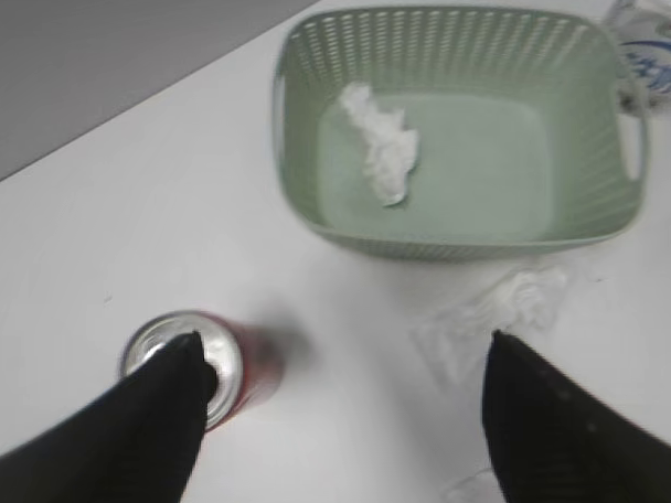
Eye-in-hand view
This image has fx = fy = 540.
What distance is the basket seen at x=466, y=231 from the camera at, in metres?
Approximately 0.401 m.
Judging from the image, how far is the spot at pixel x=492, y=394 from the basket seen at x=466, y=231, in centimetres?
Approximately 29.7 cm.
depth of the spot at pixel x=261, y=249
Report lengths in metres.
Approximately 0.395 m.
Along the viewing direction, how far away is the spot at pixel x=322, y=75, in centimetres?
Approximately 40.1 cm.
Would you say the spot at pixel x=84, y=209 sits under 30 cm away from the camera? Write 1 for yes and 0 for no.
0
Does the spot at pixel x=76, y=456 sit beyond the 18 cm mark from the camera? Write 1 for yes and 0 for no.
0
